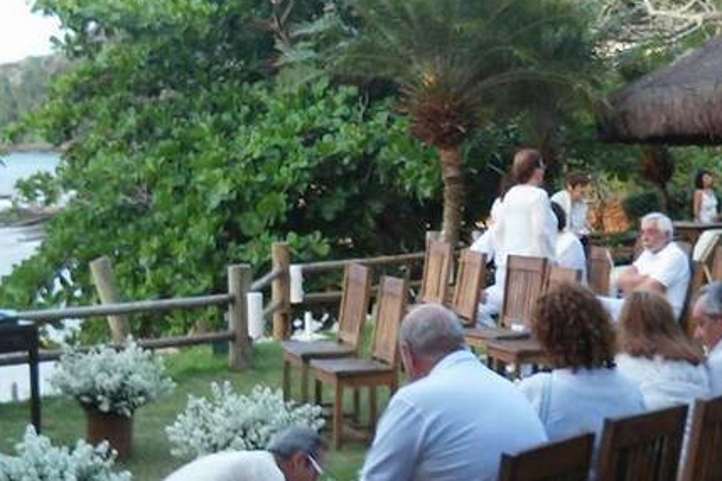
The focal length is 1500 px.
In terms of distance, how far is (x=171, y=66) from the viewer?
19081mm

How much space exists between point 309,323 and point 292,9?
18.9 feet

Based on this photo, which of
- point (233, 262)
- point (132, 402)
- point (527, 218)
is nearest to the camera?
point (132, 402)

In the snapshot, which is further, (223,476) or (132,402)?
(132,402)

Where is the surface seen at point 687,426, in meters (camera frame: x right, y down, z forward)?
(1.18, 0.67, 5.41)

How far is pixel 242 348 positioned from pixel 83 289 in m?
7.51

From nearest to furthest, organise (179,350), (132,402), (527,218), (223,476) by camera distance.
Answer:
1. (223,476)
2. (132,402)
3. (527,218)
4. (179,350)

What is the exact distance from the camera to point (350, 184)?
1743 cm

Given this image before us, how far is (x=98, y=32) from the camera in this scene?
1932 cm

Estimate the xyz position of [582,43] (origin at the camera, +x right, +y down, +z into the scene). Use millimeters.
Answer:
(2279, -2026, 15502)

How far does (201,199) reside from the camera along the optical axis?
17.6 meters

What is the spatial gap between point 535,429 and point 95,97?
52.3 ft

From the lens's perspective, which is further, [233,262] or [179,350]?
[233,262]

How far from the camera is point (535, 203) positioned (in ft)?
33.6

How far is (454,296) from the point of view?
10465 mm

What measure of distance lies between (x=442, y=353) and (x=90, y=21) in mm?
15587

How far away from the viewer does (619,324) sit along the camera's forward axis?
5.37 meters

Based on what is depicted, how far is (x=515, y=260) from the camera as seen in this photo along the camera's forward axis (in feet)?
32.5

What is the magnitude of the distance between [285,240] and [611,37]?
4732 millimetres

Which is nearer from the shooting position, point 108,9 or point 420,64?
point 420,64

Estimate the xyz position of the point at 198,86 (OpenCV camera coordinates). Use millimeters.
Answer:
(-2062, -1943, 19132)

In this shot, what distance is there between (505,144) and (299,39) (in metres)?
3.22

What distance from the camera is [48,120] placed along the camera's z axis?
1940 cm
